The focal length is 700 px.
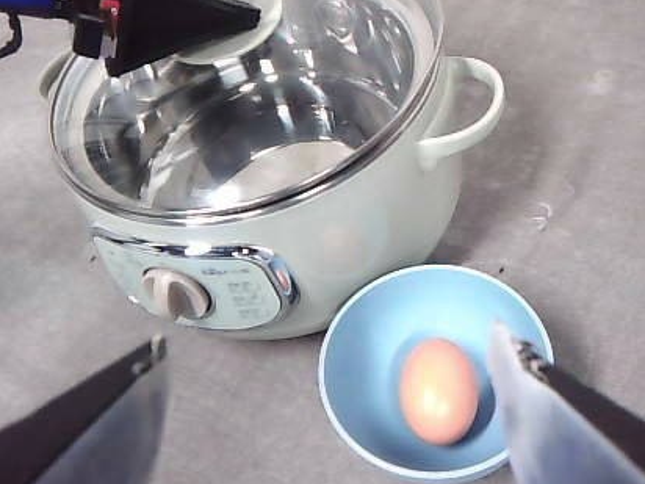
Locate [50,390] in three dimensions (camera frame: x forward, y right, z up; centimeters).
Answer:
(46.8, -17.6, -9.7)

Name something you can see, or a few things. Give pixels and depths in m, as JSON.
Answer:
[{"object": "plate", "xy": [363, 339], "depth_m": 0.400}, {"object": "egg", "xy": [440, 390], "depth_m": 0.369}]

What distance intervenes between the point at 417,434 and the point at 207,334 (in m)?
0.162

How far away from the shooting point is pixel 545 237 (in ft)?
1.503

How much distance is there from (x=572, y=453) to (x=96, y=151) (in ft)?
1.243

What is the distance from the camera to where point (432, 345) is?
389mm

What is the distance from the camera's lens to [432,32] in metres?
0.390

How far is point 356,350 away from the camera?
1.300 feet

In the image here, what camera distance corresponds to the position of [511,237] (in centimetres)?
46.4

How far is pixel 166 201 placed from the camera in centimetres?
47.1

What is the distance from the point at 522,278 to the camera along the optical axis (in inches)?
17.51

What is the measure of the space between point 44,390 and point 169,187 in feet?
0.510

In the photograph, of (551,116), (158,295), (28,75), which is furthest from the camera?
(28,75)

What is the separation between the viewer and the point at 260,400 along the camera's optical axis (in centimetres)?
43.2

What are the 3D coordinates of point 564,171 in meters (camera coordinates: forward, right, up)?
(0.487, 0.168, 0.049)

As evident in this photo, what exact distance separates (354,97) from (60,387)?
0.920 feet

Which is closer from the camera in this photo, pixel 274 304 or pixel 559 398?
pixel 559 398

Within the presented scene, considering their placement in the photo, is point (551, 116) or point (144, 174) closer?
point (144, 174)
